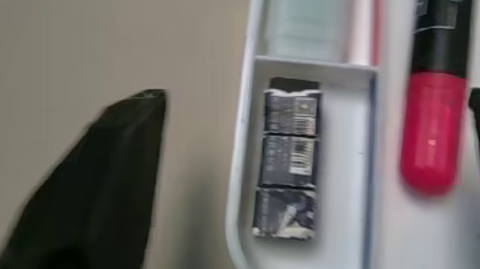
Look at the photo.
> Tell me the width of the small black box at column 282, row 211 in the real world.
I'd put it at 0.015 metres.
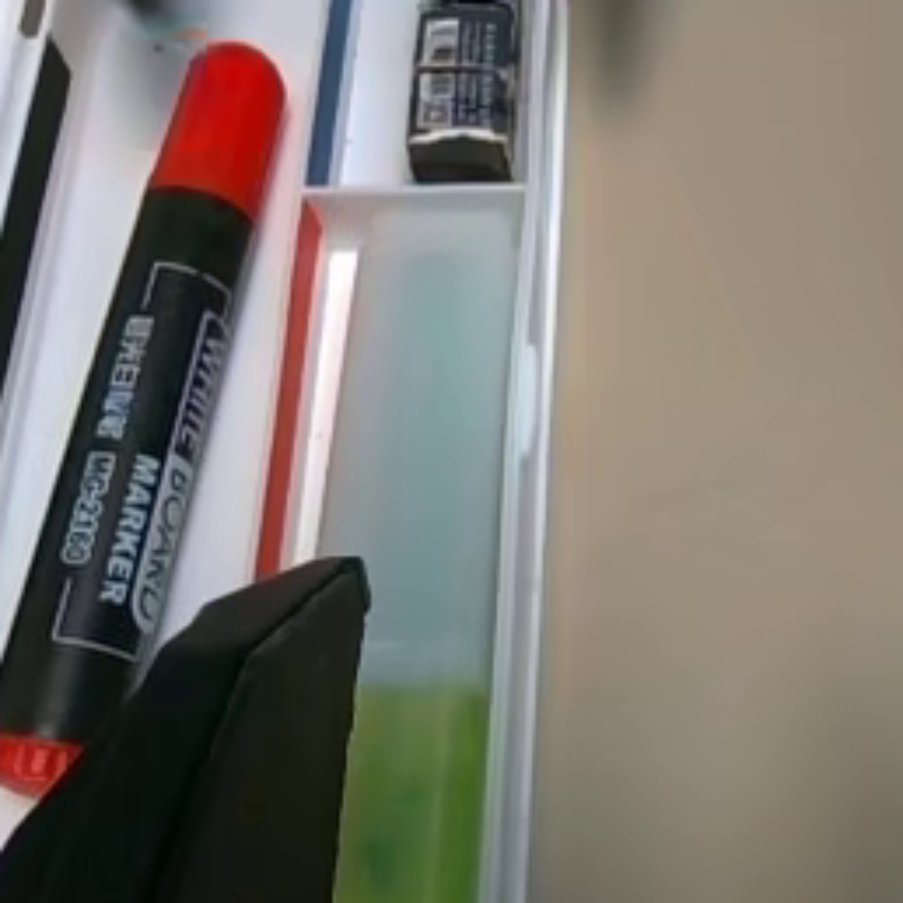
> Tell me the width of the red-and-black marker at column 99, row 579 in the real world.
I'd put it at 0.018 metres.
